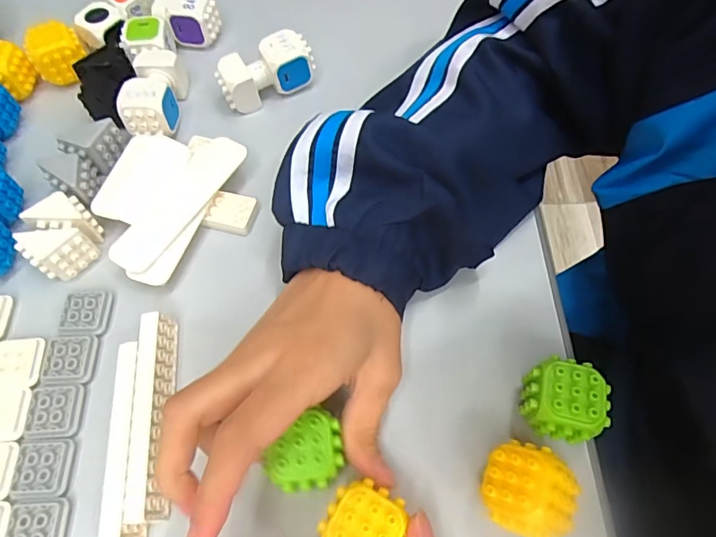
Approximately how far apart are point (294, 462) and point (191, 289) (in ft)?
0.434

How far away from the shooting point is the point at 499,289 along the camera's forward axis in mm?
298

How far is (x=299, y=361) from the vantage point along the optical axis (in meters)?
0.203

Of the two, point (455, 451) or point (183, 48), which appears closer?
point (455, 451)

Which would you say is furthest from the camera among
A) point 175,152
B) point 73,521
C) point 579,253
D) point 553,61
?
point 579,253

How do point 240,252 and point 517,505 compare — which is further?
point 240,252

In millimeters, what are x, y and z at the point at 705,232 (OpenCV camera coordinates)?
(187, -19, 260)

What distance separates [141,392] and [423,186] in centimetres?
18.0

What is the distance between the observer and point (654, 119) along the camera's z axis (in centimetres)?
26.9

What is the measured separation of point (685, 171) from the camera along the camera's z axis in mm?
275

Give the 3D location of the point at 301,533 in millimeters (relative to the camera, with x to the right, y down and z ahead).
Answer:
(-28, 131, 239)

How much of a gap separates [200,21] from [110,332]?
0.797 ft

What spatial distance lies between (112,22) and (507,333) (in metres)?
0.360

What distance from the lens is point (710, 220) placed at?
25.7 cm

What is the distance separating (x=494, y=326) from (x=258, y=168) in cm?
18.8

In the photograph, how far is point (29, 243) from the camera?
278mm

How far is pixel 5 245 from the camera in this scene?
11.43 inches

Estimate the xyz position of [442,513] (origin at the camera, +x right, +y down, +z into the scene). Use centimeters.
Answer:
(4.1, 12.0, 23.7)

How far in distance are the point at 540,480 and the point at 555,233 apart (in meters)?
0.952

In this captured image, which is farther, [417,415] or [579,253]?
[579,253]

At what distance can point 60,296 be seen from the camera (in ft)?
0.958

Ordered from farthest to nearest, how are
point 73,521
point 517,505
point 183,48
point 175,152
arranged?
point 183,48 → point 175,152 → point 73,521 → point 517,505

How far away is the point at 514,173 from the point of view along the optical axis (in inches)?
11.74
